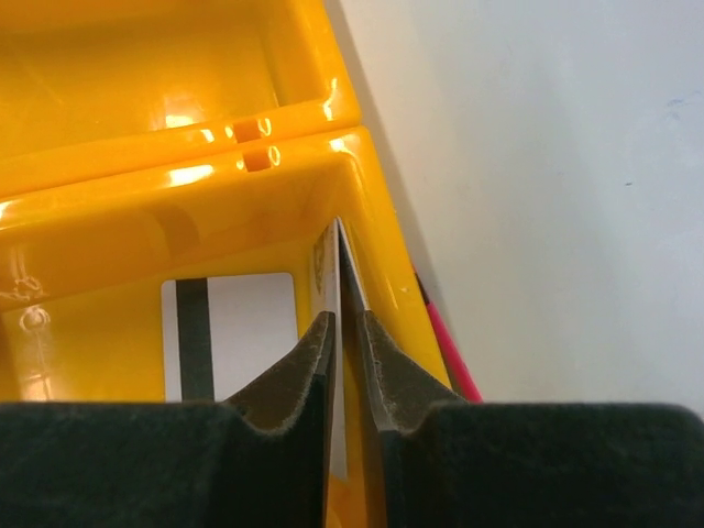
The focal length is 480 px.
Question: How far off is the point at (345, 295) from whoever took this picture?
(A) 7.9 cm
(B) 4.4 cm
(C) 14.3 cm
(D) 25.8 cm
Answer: (C) 14.3 cm

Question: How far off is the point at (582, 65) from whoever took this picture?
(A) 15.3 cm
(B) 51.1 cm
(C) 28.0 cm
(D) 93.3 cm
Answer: (A) 15.3 cm

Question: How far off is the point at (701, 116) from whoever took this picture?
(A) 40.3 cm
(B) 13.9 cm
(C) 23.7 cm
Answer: (B) 13.9 cm

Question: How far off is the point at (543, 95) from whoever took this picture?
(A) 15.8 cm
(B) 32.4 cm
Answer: (A) 15.8 cm

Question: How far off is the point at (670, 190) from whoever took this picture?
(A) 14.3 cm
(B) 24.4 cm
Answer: (A) 14.3 cm

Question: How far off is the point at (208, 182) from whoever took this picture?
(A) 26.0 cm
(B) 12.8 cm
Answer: (B) 12.8 cm

